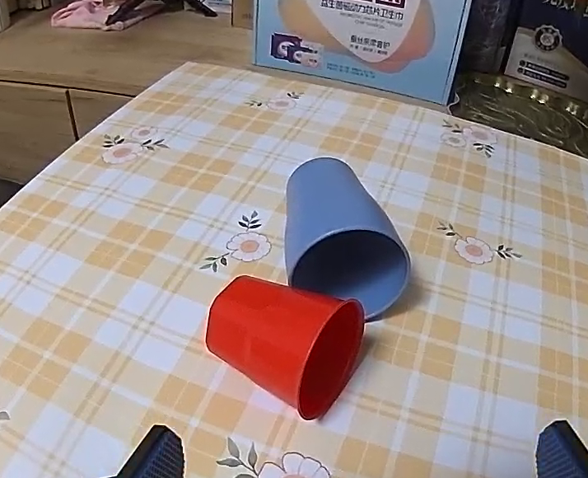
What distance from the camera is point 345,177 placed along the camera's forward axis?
33.1cm

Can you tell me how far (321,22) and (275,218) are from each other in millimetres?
351

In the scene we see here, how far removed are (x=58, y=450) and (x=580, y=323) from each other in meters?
0.35

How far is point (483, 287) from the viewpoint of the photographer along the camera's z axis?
34.0 centimetres

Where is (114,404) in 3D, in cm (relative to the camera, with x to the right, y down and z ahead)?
(-10.3, 8.9, 26.2)

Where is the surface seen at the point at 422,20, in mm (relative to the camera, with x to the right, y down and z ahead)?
(147, -269, 564)

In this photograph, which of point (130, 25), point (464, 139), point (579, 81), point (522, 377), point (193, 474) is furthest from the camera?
point (130, 25)

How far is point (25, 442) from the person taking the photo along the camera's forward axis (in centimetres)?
23.7

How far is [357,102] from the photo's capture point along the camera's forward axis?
54.7 centimetres

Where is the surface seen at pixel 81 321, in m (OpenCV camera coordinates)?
(-0.138, 0.050, 0.304)

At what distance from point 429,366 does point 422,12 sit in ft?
1.47

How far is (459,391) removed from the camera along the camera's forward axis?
0.28 m

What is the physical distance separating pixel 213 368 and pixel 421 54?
480 millimetres

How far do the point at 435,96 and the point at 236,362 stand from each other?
488 mm

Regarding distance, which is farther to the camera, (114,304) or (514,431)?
(114,304)

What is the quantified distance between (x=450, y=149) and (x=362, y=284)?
225 mm

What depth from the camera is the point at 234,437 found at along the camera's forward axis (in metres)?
0.25

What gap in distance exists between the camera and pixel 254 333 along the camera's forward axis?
0.799 feet

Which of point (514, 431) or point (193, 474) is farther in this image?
point (514, 431)

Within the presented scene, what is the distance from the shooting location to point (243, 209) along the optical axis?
39.3 cm

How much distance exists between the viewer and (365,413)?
0.867 feet

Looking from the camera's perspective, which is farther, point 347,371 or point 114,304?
point 114,304

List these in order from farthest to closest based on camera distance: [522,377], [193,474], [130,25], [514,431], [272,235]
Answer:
[130,25] → [272,235] → [522,377] → [514,431] → [193,474]
